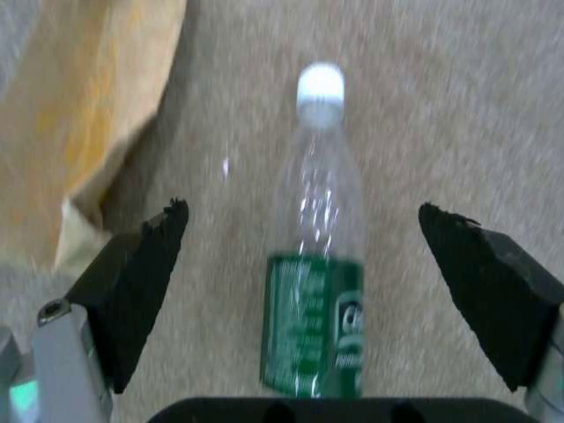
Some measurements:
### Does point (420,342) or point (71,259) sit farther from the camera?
Looks like point (420,342).

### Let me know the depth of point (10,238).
Around 13.7 centimetres.

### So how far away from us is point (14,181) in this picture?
Maybe 13.8 centimetres.

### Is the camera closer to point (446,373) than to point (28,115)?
Nope.

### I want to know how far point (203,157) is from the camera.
The depth is 20.4 centimetres.

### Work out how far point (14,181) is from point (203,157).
Roughly 10.1 centimetres.

